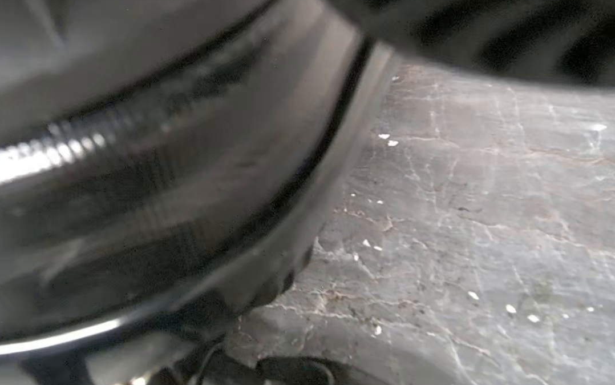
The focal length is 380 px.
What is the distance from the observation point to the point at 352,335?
0.600 ft

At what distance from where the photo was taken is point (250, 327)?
0.590 ft

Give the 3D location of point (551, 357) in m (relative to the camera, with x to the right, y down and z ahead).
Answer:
(0.090, 0.059, 0.185)

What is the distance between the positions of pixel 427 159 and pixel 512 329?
3.70 inches

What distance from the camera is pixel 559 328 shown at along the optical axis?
193 mm

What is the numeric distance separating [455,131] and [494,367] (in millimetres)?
132

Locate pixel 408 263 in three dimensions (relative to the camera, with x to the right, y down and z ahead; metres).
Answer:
(0.044, 0.031, 0.207)

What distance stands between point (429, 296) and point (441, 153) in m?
0.090

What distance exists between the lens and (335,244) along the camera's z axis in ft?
0.693

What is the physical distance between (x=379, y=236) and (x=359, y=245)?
12mm

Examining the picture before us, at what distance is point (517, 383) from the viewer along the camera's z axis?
17.8cm

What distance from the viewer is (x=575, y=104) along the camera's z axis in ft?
0.928

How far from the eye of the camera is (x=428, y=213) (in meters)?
0.227

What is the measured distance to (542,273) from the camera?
20.8 centimetres

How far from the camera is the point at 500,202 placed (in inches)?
9.19

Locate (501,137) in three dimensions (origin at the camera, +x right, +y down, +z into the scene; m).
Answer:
(0.106, -0.030, 0.264)
